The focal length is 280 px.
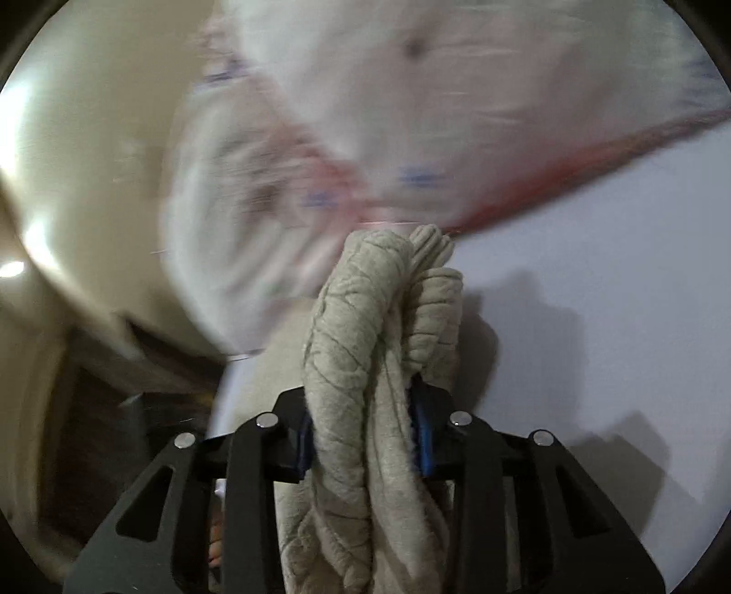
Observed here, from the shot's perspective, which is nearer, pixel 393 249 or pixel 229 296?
pixel 393 249

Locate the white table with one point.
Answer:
[617, 297]

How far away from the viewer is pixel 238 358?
636 millimetres

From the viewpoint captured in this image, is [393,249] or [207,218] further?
[207,218]

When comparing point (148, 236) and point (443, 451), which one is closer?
point (443, 451)

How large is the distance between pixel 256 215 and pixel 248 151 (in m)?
0.076

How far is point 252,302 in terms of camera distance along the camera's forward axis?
0.386 meters

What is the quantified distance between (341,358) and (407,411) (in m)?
0.029

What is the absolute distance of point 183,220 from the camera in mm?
348

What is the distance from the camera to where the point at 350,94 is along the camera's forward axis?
0.163m

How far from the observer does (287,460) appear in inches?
2.62

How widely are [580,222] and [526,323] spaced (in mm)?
80

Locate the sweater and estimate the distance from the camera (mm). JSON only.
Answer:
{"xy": [366, 329], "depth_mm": 93}

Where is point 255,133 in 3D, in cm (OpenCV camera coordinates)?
(-11.8, -17.8, 24.6)

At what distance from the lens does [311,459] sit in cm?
7.7

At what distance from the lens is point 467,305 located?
0.195m

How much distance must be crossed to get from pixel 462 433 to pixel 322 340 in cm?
5.3

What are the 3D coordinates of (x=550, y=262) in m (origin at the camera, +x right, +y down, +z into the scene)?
(0.118, -0.024, 0.151)

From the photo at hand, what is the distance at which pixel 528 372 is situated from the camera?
0.131 m
